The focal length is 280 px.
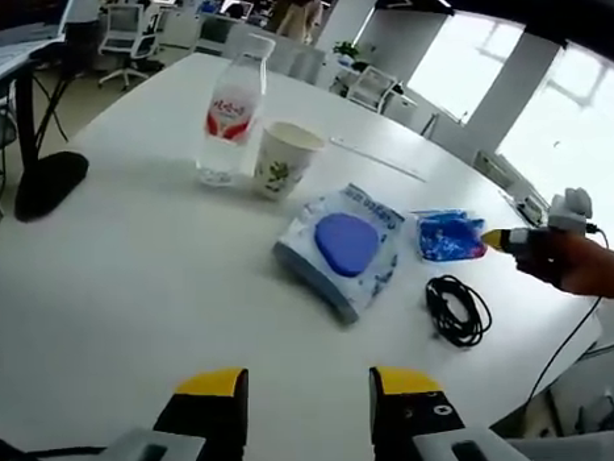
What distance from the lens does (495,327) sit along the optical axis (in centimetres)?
34.0

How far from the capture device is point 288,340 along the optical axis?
208 mm

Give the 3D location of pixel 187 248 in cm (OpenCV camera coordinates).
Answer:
(-10.7, 1.5, 23.2)

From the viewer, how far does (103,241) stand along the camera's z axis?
7.67 inches

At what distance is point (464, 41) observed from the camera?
2.94 m

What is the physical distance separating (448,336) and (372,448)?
172 mm

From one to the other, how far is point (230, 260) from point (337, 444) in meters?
0.18

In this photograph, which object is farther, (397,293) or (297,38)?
(297,38)

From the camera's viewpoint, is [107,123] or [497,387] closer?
[497,387]

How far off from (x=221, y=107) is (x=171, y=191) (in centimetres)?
10.4

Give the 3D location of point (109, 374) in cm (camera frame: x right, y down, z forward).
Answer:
(-12.9, 9.0, 12.8)

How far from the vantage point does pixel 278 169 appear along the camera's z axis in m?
0.30

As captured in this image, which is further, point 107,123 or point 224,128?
point 107,123

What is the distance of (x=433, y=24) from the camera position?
11.492 ft

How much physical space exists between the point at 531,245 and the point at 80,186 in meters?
0.56

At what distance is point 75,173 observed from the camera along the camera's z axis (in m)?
0.21

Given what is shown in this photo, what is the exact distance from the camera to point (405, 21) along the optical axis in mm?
4092
